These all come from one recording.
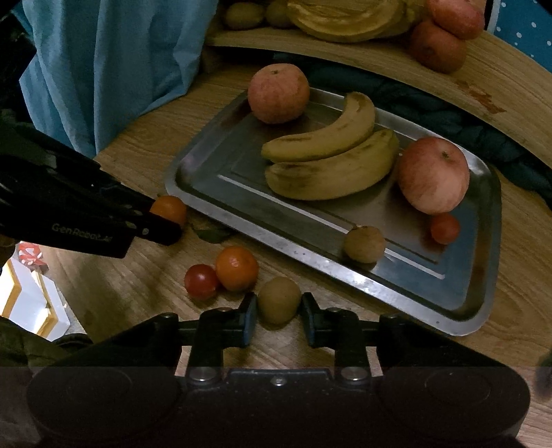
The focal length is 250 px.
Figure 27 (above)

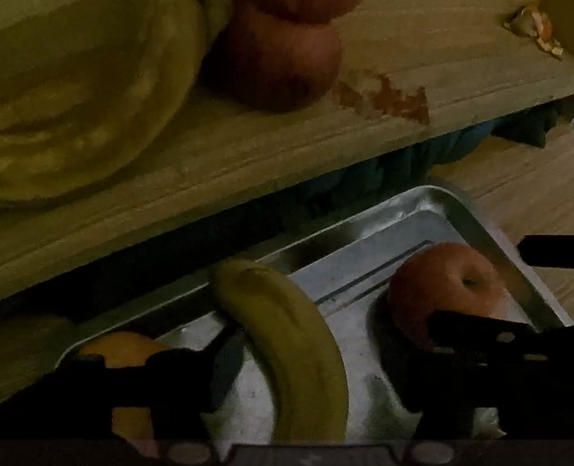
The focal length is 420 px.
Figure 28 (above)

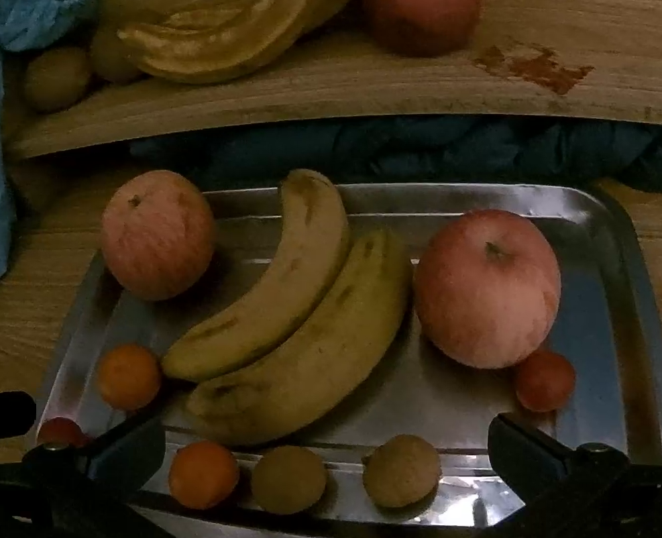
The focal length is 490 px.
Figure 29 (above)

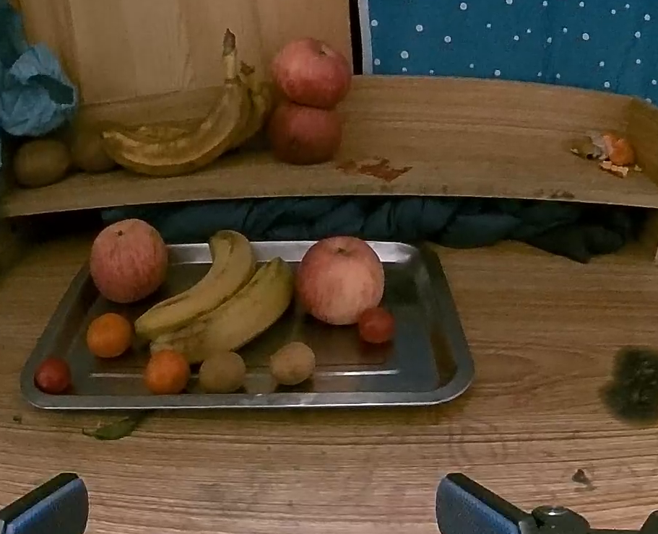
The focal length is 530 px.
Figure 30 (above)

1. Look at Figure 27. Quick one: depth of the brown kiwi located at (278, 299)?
0.144m
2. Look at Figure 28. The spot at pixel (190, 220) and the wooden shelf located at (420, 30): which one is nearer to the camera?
the spot at pixel (190, 220)
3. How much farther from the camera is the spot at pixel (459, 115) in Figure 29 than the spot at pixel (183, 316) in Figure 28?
0.035m
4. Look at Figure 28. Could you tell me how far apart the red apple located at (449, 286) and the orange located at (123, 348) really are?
0.154m
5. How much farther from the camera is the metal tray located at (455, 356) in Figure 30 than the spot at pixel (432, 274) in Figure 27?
0.167m
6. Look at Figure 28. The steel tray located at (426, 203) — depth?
0.285m
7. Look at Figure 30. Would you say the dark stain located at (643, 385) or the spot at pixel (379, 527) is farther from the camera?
the dark stain located at (643, 385)
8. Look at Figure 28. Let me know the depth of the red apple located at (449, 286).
0.197m
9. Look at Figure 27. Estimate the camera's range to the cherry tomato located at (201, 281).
0.166m
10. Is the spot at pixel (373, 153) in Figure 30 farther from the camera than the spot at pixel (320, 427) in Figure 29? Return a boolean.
true
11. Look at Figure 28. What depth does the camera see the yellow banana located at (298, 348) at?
0.192m
